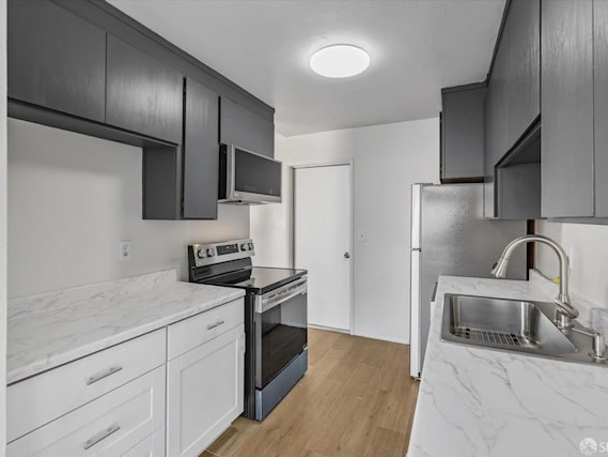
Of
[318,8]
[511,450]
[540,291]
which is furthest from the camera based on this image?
[540,291]

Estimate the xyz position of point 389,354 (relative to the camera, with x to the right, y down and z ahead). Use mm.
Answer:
(814, 1196, 2994)

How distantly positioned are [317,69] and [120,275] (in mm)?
1744

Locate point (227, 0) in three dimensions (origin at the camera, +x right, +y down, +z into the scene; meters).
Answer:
(-0.36, -1.06, 1.48)

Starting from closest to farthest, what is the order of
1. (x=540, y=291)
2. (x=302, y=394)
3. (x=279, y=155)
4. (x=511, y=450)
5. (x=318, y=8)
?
1. (x=511, y=450)
2. (x=318, y=8)
3. (x=540, y=291)
4. (x=302, y=394)
5. (x=279, y=155)

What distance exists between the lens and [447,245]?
2.42 meters

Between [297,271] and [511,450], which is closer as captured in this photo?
[511,450]

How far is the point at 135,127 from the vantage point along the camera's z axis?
5.42 feet

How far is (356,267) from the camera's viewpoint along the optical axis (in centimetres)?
344

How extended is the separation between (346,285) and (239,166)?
6.35 ft

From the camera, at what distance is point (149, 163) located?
2.04 metres

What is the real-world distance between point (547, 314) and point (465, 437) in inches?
42.9

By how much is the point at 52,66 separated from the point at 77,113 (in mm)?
184

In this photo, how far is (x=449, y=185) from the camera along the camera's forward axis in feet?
7.96

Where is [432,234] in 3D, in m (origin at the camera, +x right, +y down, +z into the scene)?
(1.01, 0.05, 2.46)

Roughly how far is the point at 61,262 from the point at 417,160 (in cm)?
294

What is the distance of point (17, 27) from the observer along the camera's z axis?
1.19 meters

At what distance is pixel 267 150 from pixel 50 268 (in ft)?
5.74

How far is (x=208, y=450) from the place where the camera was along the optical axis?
1.78m

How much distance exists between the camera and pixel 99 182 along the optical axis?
1.80 m

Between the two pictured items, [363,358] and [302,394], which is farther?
[363,358]

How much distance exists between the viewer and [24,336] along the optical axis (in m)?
1.22

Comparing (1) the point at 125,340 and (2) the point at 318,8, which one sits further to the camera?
(2) the point at 318,8
